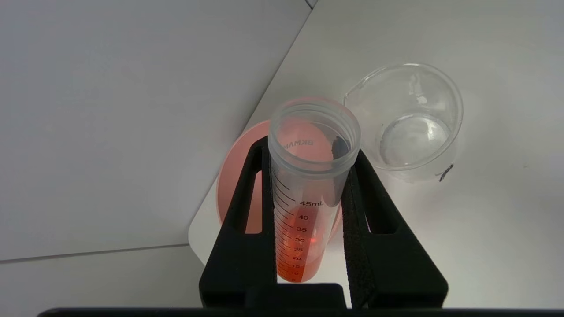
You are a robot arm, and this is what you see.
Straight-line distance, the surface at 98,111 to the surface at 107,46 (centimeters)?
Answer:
Close to 6 cm.
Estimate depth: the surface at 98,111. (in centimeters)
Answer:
About 26 cm.
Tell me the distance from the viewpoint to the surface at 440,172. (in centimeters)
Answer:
Depth: 28 cm.
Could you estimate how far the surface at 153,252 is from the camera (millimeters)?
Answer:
I'd say 405 mm.
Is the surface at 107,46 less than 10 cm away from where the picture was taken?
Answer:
Nope
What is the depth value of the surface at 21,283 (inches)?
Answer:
Close to 11 in.
